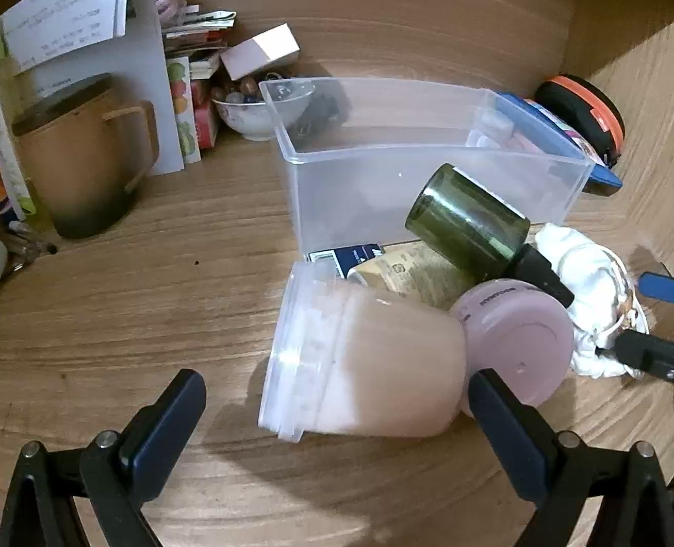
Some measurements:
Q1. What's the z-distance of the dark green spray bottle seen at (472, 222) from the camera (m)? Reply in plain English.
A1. About 0.135 m from the camera.

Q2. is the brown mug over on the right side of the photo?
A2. no, it's on the left

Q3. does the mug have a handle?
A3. yes, it does

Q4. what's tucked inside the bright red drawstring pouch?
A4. the pouch is white, not red, and its contents aren't visible

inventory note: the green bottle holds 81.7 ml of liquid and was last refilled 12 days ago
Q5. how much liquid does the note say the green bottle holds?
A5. the note says it holds 81.7 ml.

